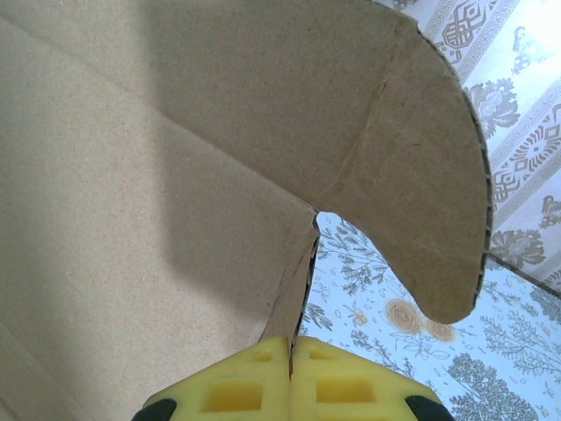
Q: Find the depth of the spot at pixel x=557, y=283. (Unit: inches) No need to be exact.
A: 19 inches
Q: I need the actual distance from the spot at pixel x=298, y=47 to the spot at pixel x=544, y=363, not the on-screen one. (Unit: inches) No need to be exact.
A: 18 inches
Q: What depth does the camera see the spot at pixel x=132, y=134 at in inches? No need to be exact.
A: 5 inches
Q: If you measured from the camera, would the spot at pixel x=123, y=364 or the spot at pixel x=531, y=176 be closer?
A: the spot at pixel x=123, y=364
